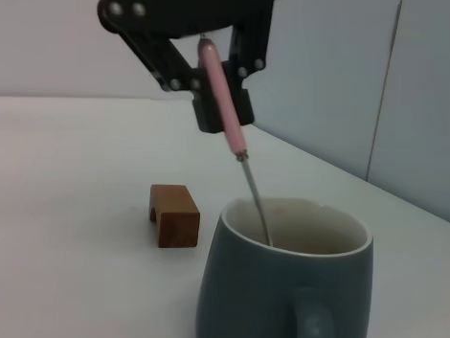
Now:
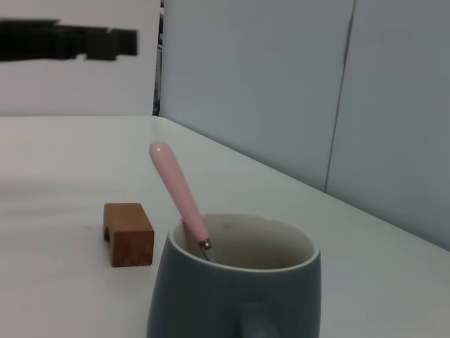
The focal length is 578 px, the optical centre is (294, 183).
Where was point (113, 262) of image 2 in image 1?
[159, 243]
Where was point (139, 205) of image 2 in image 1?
[184, 187]
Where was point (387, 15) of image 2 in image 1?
[438, 0]
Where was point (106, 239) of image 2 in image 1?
[153, 220]
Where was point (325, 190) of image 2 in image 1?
[366, 178]
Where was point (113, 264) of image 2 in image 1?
[159, 245]
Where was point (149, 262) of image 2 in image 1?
[194, 244]
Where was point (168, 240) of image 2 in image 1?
[220, 222]
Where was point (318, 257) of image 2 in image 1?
[371, 244]
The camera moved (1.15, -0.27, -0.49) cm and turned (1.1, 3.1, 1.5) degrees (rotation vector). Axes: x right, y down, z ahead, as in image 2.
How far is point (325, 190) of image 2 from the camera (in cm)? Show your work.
In image 1: (366, 178)
Lens distortion: small
With the camera's turn undone = (366, 178) rotated by (-1.1, -3.1, -1.5) degrees = (334, 188)
Shift in x = 334 - 325 = 9 px, too small to triangulate
Depth ~ 69.8 cm
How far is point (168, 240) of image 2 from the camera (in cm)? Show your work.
In image 1: (220, 222)
Lens distortion: small
With the camera's turn undone = (220, 222) rotated by (-1.1, -3.1, -1.5) degrees = (189, 236)
Shift in x = 189 - 168 = 21 px
Pixels from centre = 189 - 294 = -105 px
Depth = (focal length * move right - pixels from centre * move ahead) / shift = (578 * 1.15 - (-105) * (-0.49)) / 21 = (664.7 - 51.45) / 21 = 613.25 / 21 = 29.2 cm
